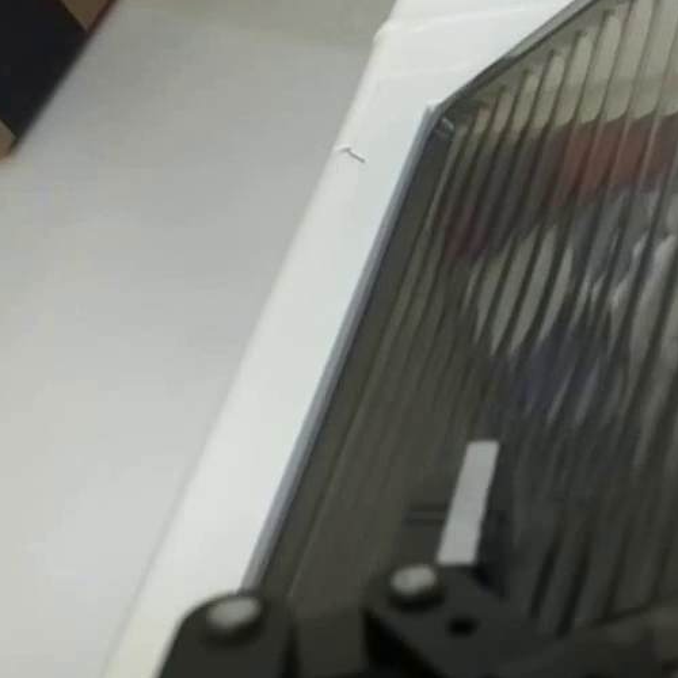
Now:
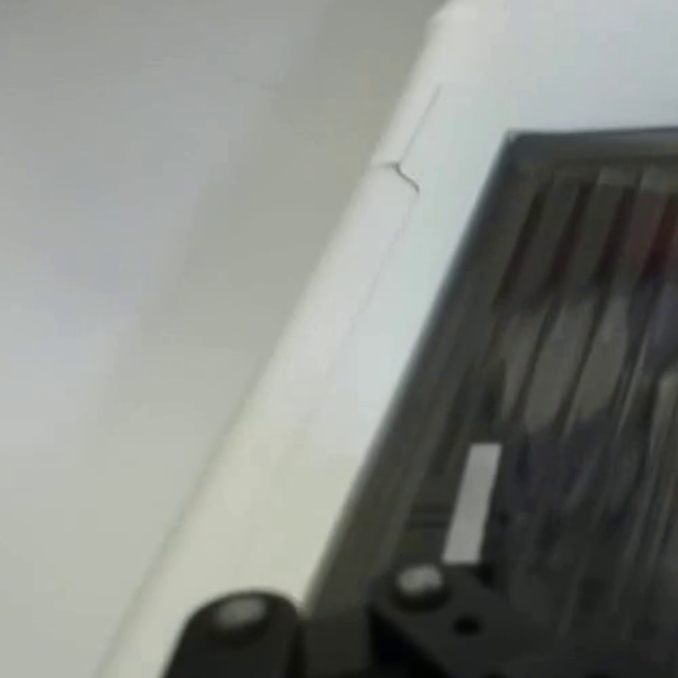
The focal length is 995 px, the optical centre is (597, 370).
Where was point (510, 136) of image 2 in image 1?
[430, 109]
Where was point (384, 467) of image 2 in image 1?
[342, 356]
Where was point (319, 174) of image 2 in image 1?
hidden
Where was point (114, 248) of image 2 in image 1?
[225, 308]
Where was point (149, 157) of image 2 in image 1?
[245, 228]
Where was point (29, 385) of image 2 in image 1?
[171, 431]
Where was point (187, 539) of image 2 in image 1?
[210, 428]
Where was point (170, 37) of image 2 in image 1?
[250, 125]
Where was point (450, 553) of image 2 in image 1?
on the gripper
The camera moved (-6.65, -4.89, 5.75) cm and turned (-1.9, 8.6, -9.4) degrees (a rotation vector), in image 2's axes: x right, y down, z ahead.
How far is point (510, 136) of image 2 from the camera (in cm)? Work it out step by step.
Same point in image 1: (430, 109)
Lens distortion: small
Without the rotation = (430, 109) rotated by (1.9, -8.6, 9.4) degrees = (320, 26)
Parallax in x = 320 - 510 = -190 px
Pixels from centre = 320 - 597 = -277 px
Depth = (focal length * move right - pixels from centre * move ahead) / parallax = (995 * (-6.65) - (-277) * 5.75) / (-190) = (-6616.75 - (-1592.75)) / (-190) = -5024 / (-190) = 26.4 cm
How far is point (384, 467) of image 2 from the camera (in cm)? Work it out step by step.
Same point in image 1: (342, 356)
Lens distortion: small
Without the rotation = (342, 356) rotated by (1.9, -8.6, 9.4) degrees = (184, 265)
Parallax in y = 265 - 467 = -202 px
Pixels from centre = 265 - 370 = -105 px
Depth = (focal length * move down - pixels from centre * move ahead) / parallax = (995 * (-4.89) - (-105) * 5.75) / (-202) = (-4865.55 - (-603.75)) / (-202) = -4261.8 / (-202) = 21.1 cm
